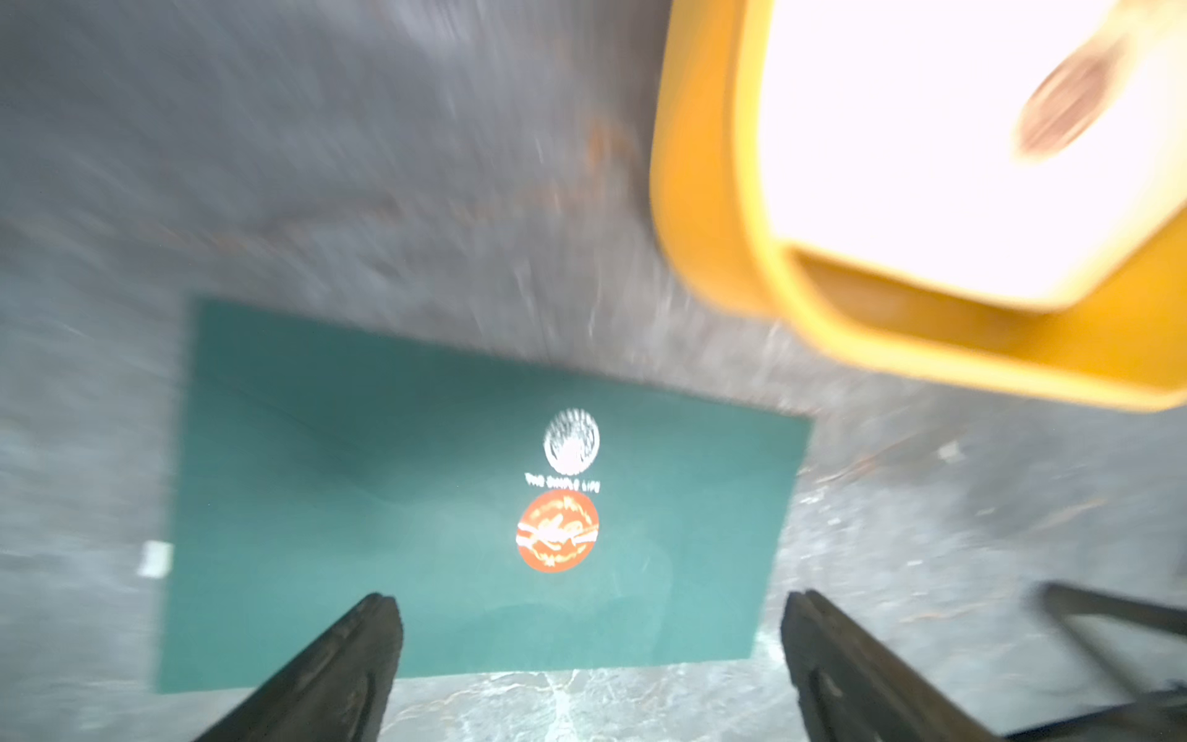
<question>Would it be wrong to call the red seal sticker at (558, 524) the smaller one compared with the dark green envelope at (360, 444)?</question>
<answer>No</answer>
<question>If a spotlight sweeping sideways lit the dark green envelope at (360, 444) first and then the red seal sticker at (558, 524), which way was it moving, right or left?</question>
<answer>Right</answer>
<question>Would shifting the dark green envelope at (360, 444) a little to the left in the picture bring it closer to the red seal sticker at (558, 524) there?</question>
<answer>No</answer>
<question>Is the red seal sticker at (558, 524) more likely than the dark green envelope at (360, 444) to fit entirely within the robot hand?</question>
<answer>Yes</answer>
